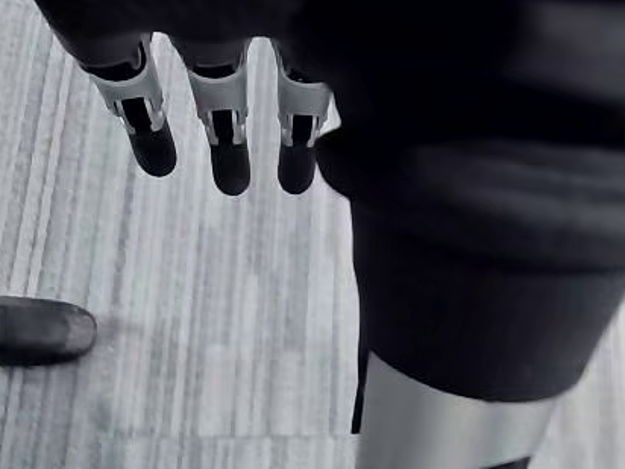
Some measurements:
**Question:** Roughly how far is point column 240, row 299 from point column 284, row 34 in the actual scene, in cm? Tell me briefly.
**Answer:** I'd say 53.6 cm.

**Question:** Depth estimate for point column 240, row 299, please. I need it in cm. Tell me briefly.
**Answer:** Maybe 58.2 cm.

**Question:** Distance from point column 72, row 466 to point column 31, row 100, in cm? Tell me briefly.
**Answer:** 39.7 cm

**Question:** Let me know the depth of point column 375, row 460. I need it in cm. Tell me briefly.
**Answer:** Approximately 8.2 cm.

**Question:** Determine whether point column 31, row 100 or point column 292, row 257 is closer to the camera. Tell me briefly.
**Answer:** It's point column 31, row 100.

